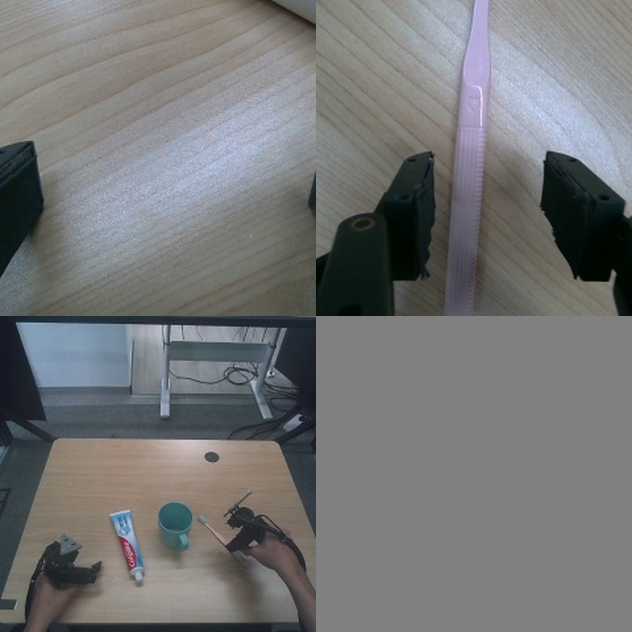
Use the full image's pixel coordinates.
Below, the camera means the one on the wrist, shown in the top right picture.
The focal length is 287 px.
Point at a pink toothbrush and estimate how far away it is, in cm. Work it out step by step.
Position in the image: (469, 171)
Edge pixels: (454, 157), (483, 159)
Size in the image = sqrt((483 - 454)^2 + (159 - 157)^2) = 29 px
Actual size ≈ 1.3 cm
Depth = focal length * actual size / size in the image = 287 * 1.3 / 29 = 12.9 cm
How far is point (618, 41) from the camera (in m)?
0.123
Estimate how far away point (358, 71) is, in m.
0.124
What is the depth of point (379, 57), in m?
0.124
